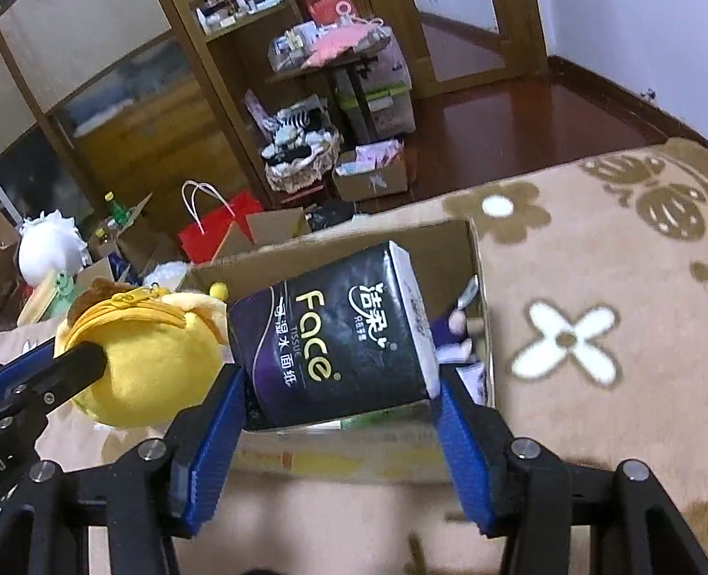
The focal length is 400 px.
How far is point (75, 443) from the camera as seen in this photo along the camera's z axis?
1.187 ft

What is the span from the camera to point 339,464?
0.747ft

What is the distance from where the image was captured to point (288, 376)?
10.9cm

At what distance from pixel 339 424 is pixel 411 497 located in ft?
0.363

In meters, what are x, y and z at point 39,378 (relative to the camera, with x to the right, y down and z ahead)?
(-0.126, 0.039, 0.119)

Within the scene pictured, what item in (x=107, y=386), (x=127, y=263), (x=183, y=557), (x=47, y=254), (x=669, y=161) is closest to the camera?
(x=107, y=386)

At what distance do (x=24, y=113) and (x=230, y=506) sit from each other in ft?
5.393

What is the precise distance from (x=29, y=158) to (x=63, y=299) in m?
1.017

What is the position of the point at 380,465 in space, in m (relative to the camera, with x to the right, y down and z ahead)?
(0.017, 0.107, 0.221)

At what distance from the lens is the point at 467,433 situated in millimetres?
83

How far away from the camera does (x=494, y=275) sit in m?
0.350

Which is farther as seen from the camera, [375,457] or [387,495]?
[387,495]

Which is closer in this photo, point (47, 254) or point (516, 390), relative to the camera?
point (516, 390)

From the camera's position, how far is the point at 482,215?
0.406 meters

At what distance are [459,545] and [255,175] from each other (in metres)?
1.347

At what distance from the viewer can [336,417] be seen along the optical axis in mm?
106

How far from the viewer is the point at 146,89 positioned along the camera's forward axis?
46.32 inches

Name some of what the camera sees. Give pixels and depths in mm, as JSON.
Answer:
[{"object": "small purple toy", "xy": [459, 324], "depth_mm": 245}, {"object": "box", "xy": [459, 236], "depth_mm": 263}]
